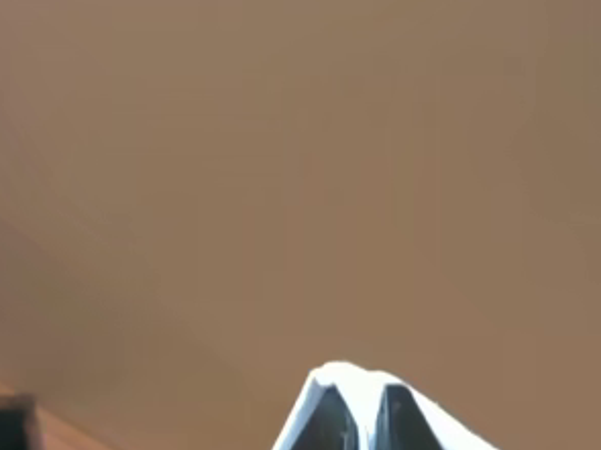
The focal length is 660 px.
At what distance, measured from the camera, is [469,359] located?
1.577 feet

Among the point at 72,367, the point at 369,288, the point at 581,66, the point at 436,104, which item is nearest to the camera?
the point at 581,66

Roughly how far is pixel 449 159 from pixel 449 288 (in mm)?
96

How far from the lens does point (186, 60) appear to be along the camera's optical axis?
17.88 inches

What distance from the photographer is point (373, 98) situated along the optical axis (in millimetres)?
420

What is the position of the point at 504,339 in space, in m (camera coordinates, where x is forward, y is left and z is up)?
(0.463, -0.145, -0.081)

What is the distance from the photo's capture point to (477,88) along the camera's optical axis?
1.292 feet

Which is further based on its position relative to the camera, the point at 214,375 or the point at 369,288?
the point at 214,375

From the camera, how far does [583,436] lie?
47.8 centimetres

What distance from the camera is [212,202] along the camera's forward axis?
0.495m

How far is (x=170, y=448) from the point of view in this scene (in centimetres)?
63.4

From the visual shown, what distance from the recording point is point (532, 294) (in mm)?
440

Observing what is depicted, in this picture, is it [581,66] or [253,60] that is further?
[253,60]

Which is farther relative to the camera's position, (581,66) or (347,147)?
(347,147)

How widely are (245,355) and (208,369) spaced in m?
0.041

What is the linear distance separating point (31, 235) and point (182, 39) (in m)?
0.224

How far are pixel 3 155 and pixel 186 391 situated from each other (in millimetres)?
244

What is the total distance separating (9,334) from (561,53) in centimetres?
52.6

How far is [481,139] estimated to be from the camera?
0.406 m

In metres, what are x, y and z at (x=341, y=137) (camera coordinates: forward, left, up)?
(0.439, -0.028, 0.059)

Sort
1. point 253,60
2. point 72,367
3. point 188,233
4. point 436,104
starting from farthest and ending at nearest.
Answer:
point 72,367 > point 188,233 > point 253,60 > point 436,104

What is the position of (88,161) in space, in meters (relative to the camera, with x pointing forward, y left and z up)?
(0.515, 0.157, 0.048)

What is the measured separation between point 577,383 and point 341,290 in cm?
18.2
